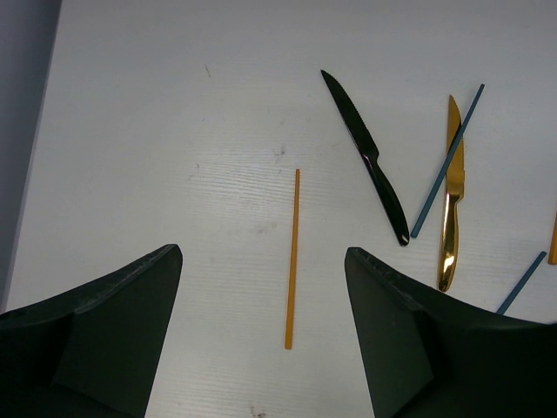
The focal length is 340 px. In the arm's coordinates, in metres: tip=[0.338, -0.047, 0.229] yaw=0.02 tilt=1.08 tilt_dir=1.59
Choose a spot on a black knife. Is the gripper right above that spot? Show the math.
Black knife: pixel (365, 157)
Going straight down, the gripper lands at: (273, 269)
Error right in the image ~ 0.101 m
Error up in the image ~ 0.120 m
Image right, in the arm's axes = (cos(yaw), sin(yaw)) = (cos(0.02), sin(0.02)) = (1.000, 0.020)
Image up, in the arm's axes = (-sin(yaw), cos(yaw)) = (-0.020, 1.000)
Move = error right * image right + error up * image up = 0.101 * (1.000, 0.020) + 0.120 * (-0.020, 1.000) = (0.099, 0.122) m
Target = tip + move = (0.338, -0.047) + (0.099, 0.122) = (0.437, 0.075) m
Length of the move = sqrt(0.099**2 + 0.122**2) = 0.157 m
Lined up (within 0.02 m)? 0.157 >= 0.02, so no
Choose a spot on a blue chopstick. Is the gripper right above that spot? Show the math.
Blue chopstick: pixel (446, 160)
Going straight down, the gripper lands at: (273, 269)
Error right in the image ~ 0.188 m
Error up in the image ~ 0.116 m
Image right, in the arm's axes = (cos(yaw), sin(yaw)) = (cos(0.02), sin(0.02)) = (1.000, 0.020)
Image up, in the arm's axes = (-sin(yaw), cos(yaw)) = (-0.020, 1.000)
Move = error right * image right + error up * image up = 0.188 * (1.000, 0.020) + 0.116 * (-0.020, 1.000) = (0.186, 0.120) m
Target = tip + move = (0.338, -0.047) + (0.186, 0.120) = (0.524, 0.073) m
Length of the move = sqrt(0.186**2 + 0.120**2) = 0.221 m
Lined up (within 0.02 m)? 0.221 >= 0.02, so no
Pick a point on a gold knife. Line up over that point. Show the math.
Gold knife: pixel (451, 196)
Going straight down, the gripper lands at: (273, 269)
Error right in the image ~ 0.191 m
Error up in the image ~ 0.076 m
Image right, in the arm's axes = (cos(yaw), sin(yaw)) = (cos(0.02), sin(0.02)) = (1.000, 0.020)
Image up, in the arm's axes = (-sin(yaw), cos(yaw)) = (-0.020, 1.000)
Move = error right * image right + error up * image up = 0.191 * (1.000, 0.020) + 0.076 * (-0.020, 1.000) = (0.189, 0.080) m
Target = tip + move = (0.338, -0.047) + (0.189, 0.080) = (0.527, 0.033) m
Length of the move = sqrt(0.189**2 + 0.080**2) = 0.205 m
Already lined up (within 0.02 m)? 0.205 >= 0.02, so no
